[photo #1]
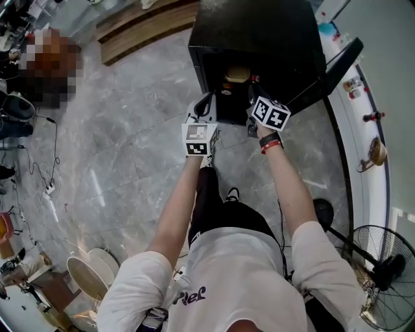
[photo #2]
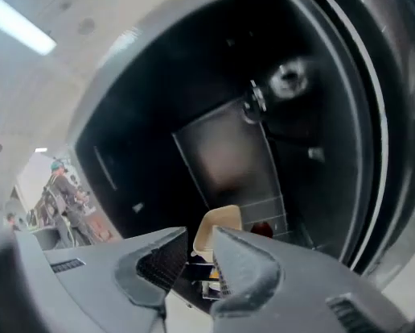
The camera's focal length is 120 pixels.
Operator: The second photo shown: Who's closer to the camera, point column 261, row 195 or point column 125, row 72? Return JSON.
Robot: {"estimate": "point column 125, row 72"}
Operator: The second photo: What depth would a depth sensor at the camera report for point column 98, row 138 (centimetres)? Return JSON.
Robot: {"estimate_cm": 18.1}
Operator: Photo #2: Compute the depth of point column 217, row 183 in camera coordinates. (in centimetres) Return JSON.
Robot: {"estimate_cm": 46.8}
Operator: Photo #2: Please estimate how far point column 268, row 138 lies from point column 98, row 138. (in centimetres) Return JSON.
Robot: {"estimate_cm": 44.3}
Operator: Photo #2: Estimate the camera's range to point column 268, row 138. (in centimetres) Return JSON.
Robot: {"estimate_cm": 36.2}
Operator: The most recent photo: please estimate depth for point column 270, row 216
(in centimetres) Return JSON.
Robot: {"estimate_cm": 44.5}
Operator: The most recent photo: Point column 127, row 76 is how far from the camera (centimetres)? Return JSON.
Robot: {"estimate_cm": 10.9}
